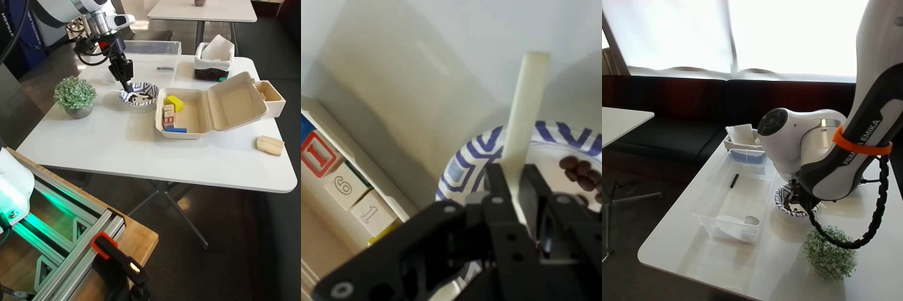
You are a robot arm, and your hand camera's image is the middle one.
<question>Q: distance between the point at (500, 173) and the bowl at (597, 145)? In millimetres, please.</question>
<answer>56 mm</answer>
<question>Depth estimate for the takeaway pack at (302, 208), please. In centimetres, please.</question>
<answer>34.6 cm</answer>
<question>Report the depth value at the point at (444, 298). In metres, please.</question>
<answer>0.261 m</answer>
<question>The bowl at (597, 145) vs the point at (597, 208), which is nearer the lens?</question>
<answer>The bowl at (597, 145)</answer>
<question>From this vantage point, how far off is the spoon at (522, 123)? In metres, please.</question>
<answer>0.154 m</answer>
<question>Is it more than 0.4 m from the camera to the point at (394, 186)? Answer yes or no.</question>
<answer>No</answer>
